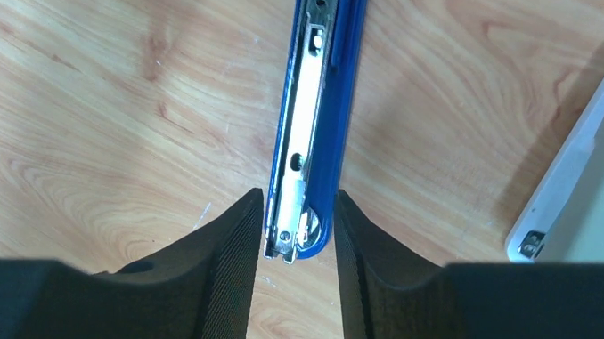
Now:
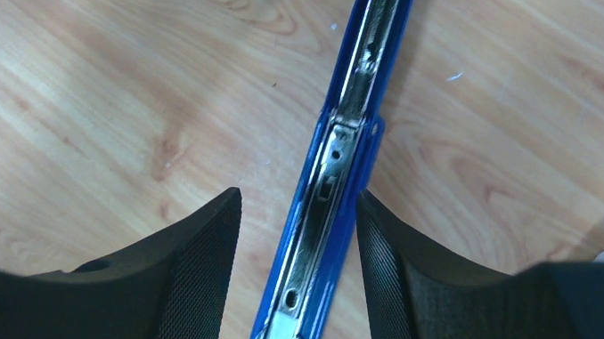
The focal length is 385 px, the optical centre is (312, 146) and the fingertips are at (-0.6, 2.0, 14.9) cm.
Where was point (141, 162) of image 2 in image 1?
[131, 65]
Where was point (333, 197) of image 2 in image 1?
[323, 46]
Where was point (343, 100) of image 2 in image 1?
out of view
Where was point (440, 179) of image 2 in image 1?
[434, 22]
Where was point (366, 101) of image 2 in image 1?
out of view
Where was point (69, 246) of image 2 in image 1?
[79, 163]
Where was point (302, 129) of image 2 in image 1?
out of view
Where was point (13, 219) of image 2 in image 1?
[22, 147]
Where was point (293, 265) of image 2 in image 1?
[292, 126]
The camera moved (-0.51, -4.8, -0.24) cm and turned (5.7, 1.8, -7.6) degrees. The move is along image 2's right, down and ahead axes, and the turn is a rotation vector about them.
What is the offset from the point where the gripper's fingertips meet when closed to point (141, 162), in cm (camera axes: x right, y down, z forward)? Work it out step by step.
Same point in image 1: (131, 65)
Lens distortion: small
Without the rotation = (131, 65) rotated by (-5.7, -1.8, 7.6) degrees = (129, 80)
Parallax in y = 80 − 162 = -82 px
Pixels from centre = 80 − 146 = -66 px
Depth = (focal length × move down − pixels from centre × move ahead) / parallax = (385 × (-4.8) − (-66) × (-0.24)) / (-82) = (-1848 − 15.84) / (-82) = -1863.84 / (-82) = 22.7 cm
Right of the camera = (x − centre x) × depth / focal length = (141 − 312) × 22.7 / 385 = -10.1 cm
Down from the camera = (y − centre y) × depth / focal length = (162 − 146) × 22.7 / 385 = 0.9 cm
Offset = (right, down, depth) − fingertips = (-10.1, 0.9, 22.7) − (-0.6, 2.0, 14.9) = (-9.5, -1.1, 7.8) cm
If I closed now, would that point be between the fingertips? no
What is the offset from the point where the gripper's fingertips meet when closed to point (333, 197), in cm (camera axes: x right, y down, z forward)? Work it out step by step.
Same point in image 1: (323, 46)
Lens distortion: small
Without the rotation = (323, 46) rotated by (-5.7, -1.8, 7.6) degrees = (321, 87)
Parallax in y = 87 − 197 = -110 px
Pixels from centre = 87 − 146 = -59 px
Depth = (focal length × move down − pixels from centre × move ahead) / parallax = (385 × (-4.8) − (-59) × (-0.24)) / (-110) = (-1848 − 14.16) / (-110) = -1862.16 / (-110) = 16.9 cm
Right of the camera = (x − centre x) × depth / focal length = (333 − 312) × 16.9 / 385 = 0.9 cm
Down from the camera = (y − centre y) × depth / focal length = (197 − 146) × 16.9 / 385 = 2.2 cm
Offset = (right, down, depth) − fingertips = (0.9, 2.2, 16.9) − (-0.6, 2.0, 14.9) = (1.5, 0.2, 2.0) cm
If I closed now, would that point be between the fingertips? maybe
